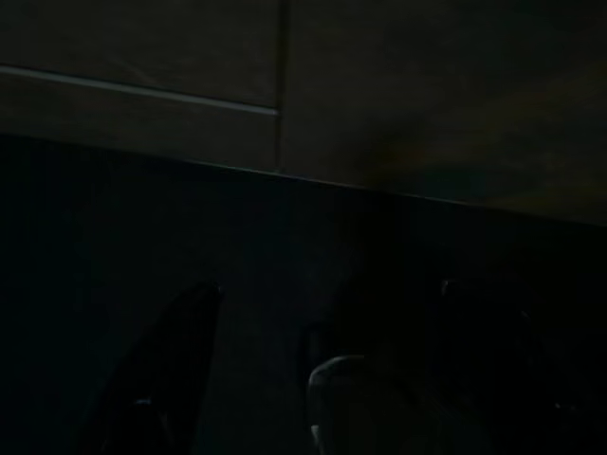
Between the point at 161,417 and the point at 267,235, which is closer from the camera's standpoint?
the point at 161,417

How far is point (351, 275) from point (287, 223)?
0.452 ft

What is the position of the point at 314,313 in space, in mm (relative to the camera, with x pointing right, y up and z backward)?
(10, -150, -637)

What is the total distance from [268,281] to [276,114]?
362mm

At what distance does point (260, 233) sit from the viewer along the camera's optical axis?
637mm

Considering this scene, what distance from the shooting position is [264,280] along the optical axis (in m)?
0.634

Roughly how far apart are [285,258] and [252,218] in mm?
86

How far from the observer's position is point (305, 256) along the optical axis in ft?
2.104

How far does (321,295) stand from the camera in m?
0.640

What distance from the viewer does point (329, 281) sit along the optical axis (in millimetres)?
642

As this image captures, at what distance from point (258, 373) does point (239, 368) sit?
0.104 feet

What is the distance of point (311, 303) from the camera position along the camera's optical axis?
637mm

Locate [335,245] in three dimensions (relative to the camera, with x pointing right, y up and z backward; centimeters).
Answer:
(4.5, -3.7, -64.6)

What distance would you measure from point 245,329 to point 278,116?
0.405 meters

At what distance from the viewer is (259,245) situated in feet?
2.088

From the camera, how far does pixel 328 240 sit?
646 mm

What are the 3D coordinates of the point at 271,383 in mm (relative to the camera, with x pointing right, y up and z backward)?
(-60, -261, -621)

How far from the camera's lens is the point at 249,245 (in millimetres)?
635

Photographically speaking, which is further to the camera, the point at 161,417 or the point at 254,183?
the point at 254,183

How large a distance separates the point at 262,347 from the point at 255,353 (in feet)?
0.046

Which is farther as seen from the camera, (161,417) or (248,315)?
(248,315)
